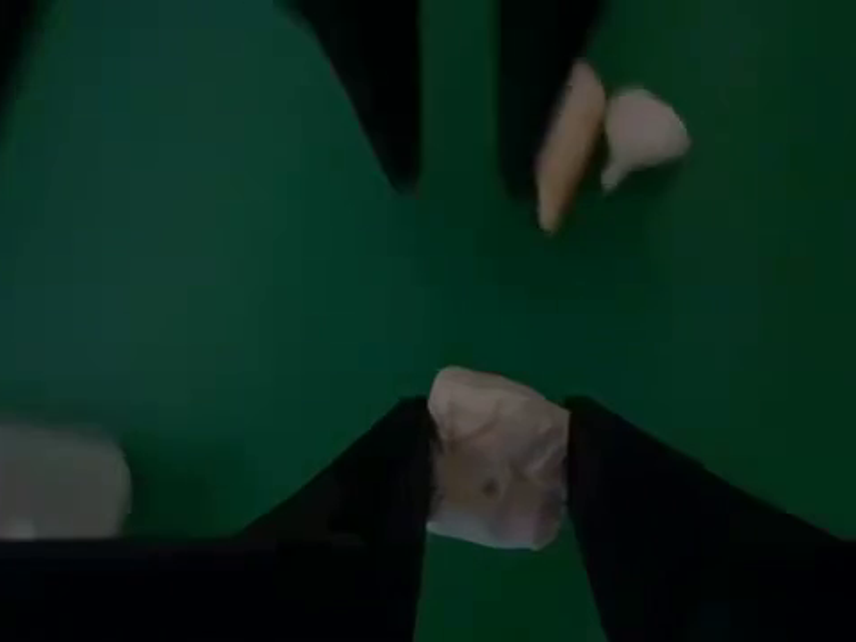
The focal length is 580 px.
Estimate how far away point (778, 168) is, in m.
0.25
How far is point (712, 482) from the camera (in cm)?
7.1
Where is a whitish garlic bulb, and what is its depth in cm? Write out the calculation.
Position in the image: (648, 139)
Endpoints: (615, 96), (649, 167)
Apparent span = √((649 − 615)² + (167 − 96)²) = 79 px
Real span ≈ 3.5 cm
Depth = focal length × real span ÷ apparent span = 580 × 3.5 ÷ 79 = 25.7 cm
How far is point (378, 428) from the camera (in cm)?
8.8
